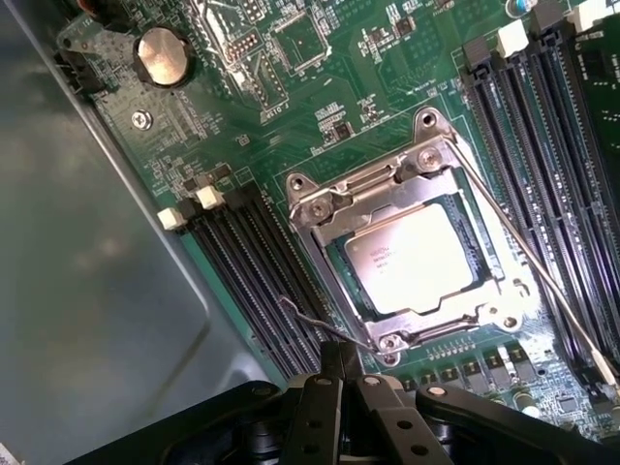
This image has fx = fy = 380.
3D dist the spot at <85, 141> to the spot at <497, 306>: 18.1 cm
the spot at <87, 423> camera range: 10.9 cm
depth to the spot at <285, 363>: 19.3 cm
